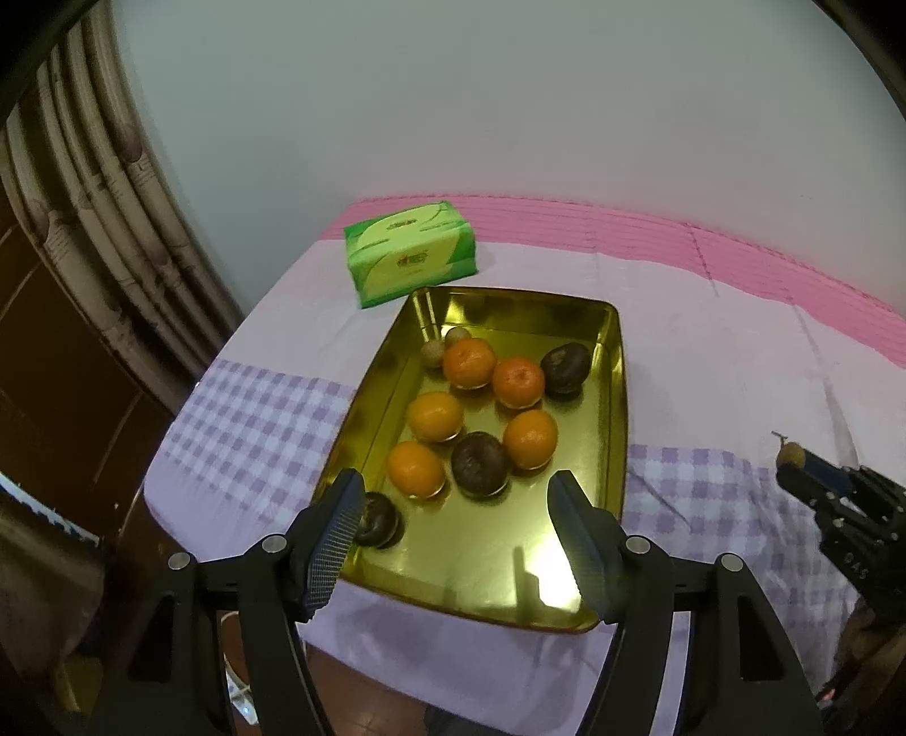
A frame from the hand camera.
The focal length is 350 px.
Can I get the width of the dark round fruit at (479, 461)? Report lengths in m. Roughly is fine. I'd say 0.04 meters.
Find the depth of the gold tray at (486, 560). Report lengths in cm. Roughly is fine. About 20 centimeters from the camera.
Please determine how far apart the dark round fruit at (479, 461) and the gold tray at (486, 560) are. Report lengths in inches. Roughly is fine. I'd say 3 inches.
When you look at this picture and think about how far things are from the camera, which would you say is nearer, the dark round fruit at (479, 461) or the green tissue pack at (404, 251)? The dark round fruit is nearer the lens.
